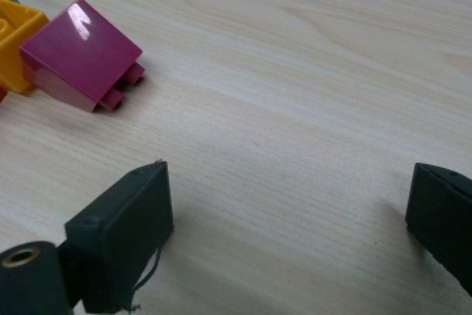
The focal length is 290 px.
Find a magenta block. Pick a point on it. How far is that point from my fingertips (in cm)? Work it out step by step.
Where the fingertips would meet: pixel (286, 179), depth ≈ 11.2 cm
Magenta block: pixel (80, 55), depth ≈ 10.9 cm
Forward = object depth − fingertip depth = 10.9 − 11.2 = -0.3 cm
Right of the fingertips ≈ -8.0 cm
Down from the fingertips ≈ -4.8 cm
Straight-line distance = √(forward² + right² + down²) = √((-0.3)² + (-8.0)² + (-4.8)²) = 9.3 cm
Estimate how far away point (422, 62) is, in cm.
14.1
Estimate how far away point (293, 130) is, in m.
0.122
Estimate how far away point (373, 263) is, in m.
0.097
